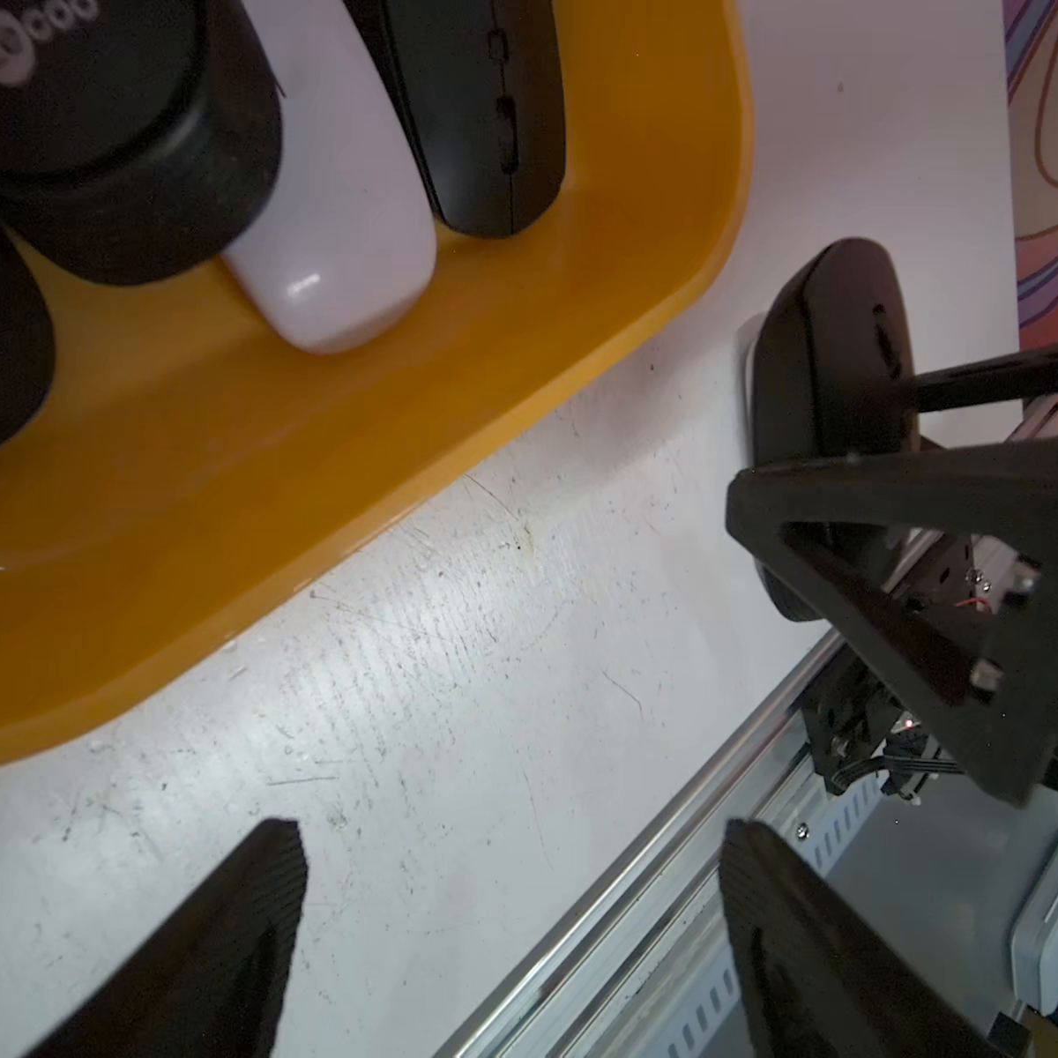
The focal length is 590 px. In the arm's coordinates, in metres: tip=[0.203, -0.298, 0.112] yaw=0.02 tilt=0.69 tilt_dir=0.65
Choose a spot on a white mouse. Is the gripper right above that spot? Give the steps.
White mouse: pixel (331, 262)
Where the gripper would land: (322, 674)
Error right in the image ≈ -0.003 m
Error up in the image ≈ 0.106 m
Image right, in the arm's axes = (cos(yaw), sin(yaw)) = (cos(0.02), sin(0.02)) = (1.000, 0.020)
Image up, in the arm's axes = (-sin(yaw), cos(yaw)) = (-0.020, 1.000)
Move = error right × image right + error up × image up = -0.003 × (1.000, 0.020) + 0.106 × (-0.020, 1.000) = (-0.005, 0.106) m
Target = tip + move = (0.203, -0.298) + (-0.005, 0.106) = (0.198, -0.192) m
Distance to move = √((-0.005)² + 0.106²) = 0.106 m
Lined up (within 0.02 m)? 0.106 ≥ 0.02, so no
